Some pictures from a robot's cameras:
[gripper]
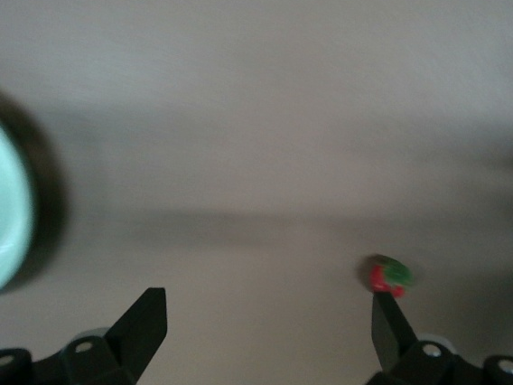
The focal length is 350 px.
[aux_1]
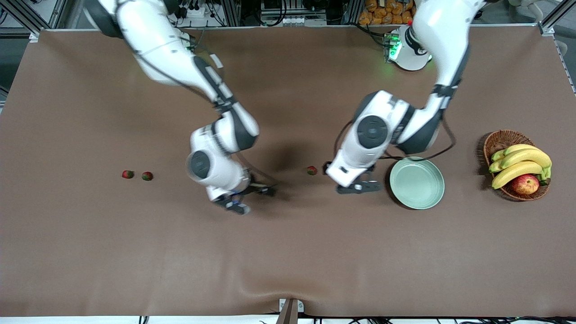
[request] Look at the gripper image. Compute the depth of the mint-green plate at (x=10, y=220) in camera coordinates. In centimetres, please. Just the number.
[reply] 28.0
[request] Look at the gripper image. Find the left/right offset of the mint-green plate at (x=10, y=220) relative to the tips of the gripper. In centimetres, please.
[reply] left 21.7
